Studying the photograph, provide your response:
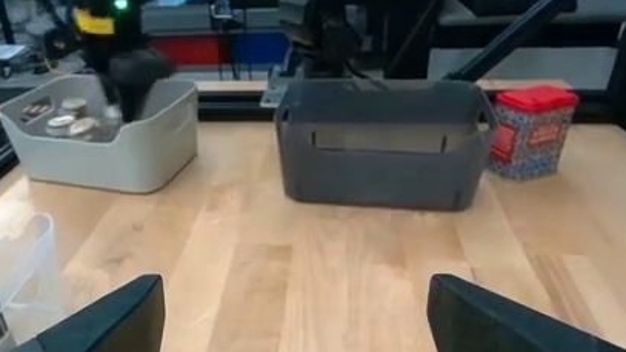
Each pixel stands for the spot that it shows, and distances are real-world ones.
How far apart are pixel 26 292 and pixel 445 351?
0.918 feet

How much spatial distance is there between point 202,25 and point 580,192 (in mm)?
1985

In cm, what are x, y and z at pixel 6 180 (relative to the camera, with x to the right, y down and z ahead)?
(-34.9, 0.4, 52.9)

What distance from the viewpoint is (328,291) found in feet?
1.228

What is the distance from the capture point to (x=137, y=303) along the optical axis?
8.5cm

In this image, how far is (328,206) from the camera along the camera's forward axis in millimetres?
484

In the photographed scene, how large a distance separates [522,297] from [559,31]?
706 mm

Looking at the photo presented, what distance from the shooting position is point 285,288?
0.376m

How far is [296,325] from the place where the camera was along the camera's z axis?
341mm

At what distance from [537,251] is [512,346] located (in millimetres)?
379

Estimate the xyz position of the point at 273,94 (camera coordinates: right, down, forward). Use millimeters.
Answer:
(-59, -114, 715)

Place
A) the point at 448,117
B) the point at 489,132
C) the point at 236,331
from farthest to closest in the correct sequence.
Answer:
the point at 448,117 → the point at 489,132 → the point at 236,331

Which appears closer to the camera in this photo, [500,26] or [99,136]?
[99,136]

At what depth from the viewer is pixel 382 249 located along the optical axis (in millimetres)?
423

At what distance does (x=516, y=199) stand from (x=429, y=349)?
0.753ft

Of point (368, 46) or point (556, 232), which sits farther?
point (368, 46)

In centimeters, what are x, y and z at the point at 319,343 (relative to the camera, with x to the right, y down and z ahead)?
(0.4, 11.2, 32.7)

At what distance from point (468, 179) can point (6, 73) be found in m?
4.345

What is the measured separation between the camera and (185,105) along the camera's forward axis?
53.1 centimetres

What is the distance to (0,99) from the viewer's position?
3.371 meters

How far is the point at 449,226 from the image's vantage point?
45.6 centimetres

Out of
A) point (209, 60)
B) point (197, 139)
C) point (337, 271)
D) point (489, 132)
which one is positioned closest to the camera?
point (337, 271)
